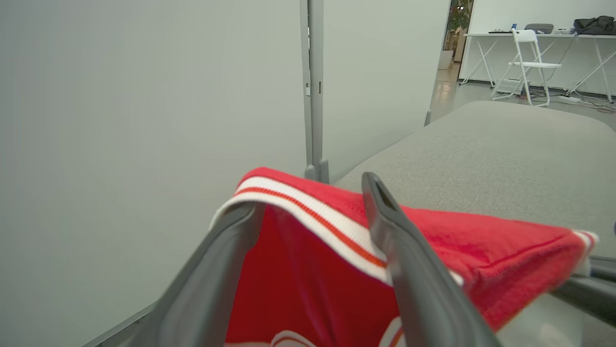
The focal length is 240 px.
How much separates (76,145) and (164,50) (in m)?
0.212

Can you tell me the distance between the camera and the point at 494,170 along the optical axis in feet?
1.509

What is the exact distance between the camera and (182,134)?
18.68 inches

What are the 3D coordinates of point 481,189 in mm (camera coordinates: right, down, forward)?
(308, 43, 413)

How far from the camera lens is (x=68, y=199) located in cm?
37.2

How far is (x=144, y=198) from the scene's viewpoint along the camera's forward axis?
1.502 ft

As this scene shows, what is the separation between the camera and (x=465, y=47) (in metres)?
3.529

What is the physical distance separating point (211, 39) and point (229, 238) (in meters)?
0.498

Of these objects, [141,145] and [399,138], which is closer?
[141,145]

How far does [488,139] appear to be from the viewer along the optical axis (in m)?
0.595

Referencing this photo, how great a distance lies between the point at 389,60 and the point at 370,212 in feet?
3.245

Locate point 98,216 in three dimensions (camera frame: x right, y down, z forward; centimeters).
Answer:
(-37.6, 9.1, 41.0)

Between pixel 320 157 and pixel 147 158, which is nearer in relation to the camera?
pixel 147 158

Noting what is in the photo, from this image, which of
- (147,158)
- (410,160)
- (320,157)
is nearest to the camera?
(147,158)

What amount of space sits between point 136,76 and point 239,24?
0.228m

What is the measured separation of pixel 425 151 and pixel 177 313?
60.2 cm

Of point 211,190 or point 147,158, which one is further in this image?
point 211,190

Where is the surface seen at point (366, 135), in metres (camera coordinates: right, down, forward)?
(0.246, -0.125, 0.987)

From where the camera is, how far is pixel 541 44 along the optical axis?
2.802 metres

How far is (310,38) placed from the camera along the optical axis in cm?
64.2

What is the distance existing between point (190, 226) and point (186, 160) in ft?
0.532

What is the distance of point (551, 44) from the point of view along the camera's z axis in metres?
2.718

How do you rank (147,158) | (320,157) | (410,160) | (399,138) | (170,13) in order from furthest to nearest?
(399,138) → (320,157) → (410,160) → (147,158) → (170,13)
